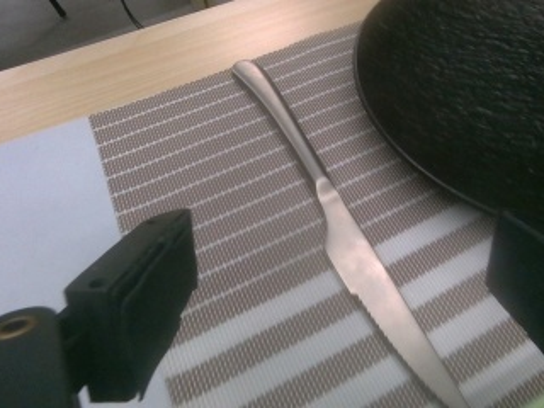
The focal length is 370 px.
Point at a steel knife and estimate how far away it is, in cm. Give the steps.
Position in the image: (345, 238)
Edge pixels: (326, 251), (360, 230)
Span in pixels = √((360 − 326)² + (251 − 230)²) = 40 px
Physical span ≈ 2.0 cm
Distance from the camera = focal length × physical span / span in pixels = 370 × 2.0 / 40 = 18.5 cm
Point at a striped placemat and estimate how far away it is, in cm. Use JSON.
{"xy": [226, 223], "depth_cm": 18.7}
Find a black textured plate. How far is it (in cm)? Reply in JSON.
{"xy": [531, 94], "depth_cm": 21.3}
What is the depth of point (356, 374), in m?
0.153
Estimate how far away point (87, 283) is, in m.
0.064
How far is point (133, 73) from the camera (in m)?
0.269
